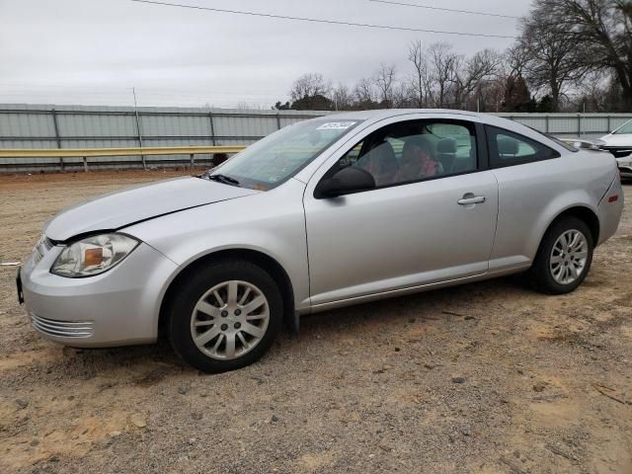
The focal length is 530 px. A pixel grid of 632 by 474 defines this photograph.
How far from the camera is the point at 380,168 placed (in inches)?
142

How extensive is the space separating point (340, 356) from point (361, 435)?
0.88 m

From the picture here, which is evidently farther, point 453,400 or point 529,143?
point 529,143

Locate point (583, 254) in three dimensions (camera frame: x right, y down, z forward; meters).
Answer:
(2.24, 0.14, 4.43)

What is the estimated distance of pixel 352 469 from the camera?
7.47 feet

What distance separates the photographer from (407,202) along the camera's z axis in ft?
11.6

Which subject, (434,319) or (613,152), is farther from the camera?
(613,152)

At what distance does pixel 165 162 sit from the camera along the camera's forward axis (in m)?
21.5

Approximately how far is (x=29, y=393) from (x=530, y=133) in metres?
3.98

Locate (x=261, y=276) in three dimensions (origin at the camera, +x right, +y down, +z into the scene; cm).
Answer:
(-32, 23, 311)

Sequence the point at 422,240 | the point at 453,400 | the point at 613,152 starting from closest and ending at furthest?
1. the point at 453,400
2. the point at 422,240
3. the point at 613,152

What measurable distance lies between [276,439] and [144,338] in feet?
3.17

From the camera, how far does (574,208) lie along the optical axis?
4289 millimetres

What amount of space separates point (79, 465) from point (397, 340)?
2071 mm

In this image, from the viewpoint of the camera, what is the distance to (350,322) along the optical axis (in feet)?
13.0

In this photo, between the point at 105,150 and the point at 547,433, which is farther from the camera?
the point at 105,150

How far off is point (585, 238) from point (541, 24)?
46.2 meters

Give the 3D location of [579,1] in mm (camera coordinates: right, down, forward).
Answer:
(21254, -19021, 42750)

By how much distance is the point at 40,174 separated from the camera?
1869 centimetres

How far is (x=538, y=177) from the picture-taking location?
409 centimetres

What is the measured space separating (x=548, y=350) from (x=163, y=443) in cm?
240

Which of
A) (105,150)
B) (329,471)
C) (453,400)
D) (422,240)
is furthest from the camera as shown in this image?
(105,150)

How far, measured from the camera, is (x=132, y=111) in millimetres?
21391
